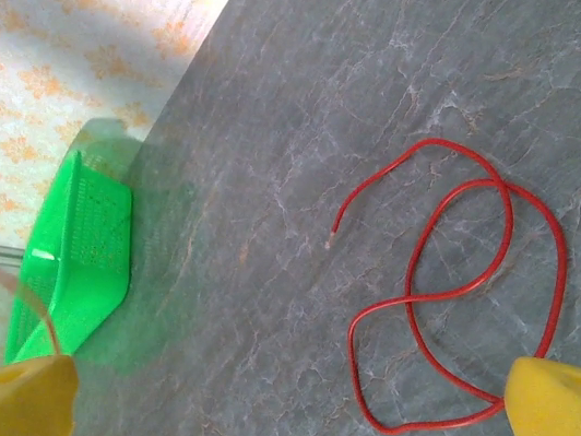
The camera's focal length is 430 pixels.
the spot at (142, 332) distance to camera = 52.1 centimetres
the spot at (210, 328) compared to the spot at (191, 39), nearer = the spot at (210, 328)
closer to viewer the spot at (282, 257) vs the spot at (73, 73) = the spot at (282, 257)
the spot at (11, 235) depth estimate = 81.6 centimetres
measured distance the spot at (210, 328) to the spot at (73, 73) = 41.4 centimetres
